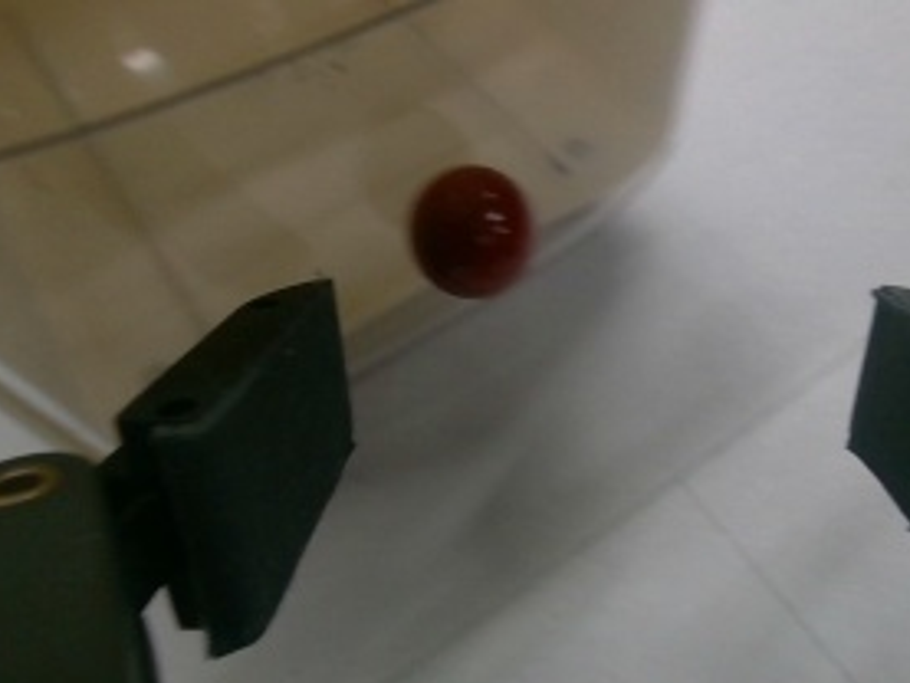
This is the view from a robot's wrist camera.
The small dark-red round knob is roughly 0.016 m across.
